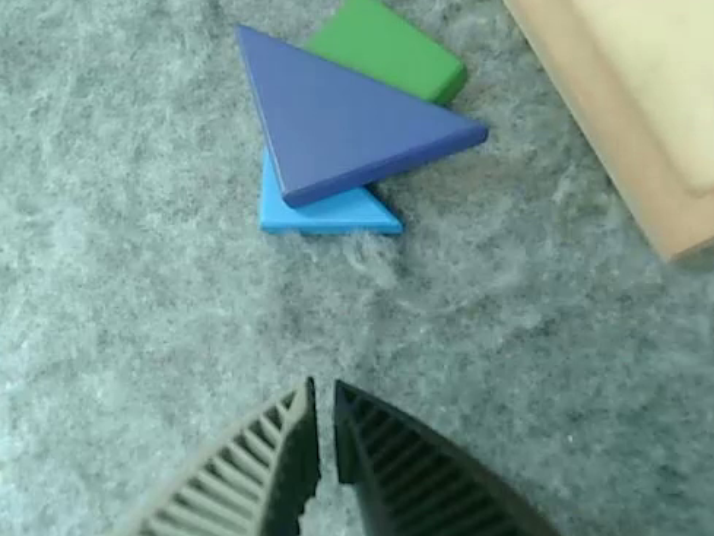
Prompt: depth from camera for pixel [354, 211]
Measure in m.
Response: 0.147

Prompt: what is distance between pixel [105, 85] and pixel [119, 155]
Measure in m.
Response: 0.022

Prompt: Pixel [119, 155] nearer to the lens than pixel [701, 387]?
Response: no

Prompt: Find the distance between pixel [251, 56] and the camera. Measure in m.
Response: 0.152

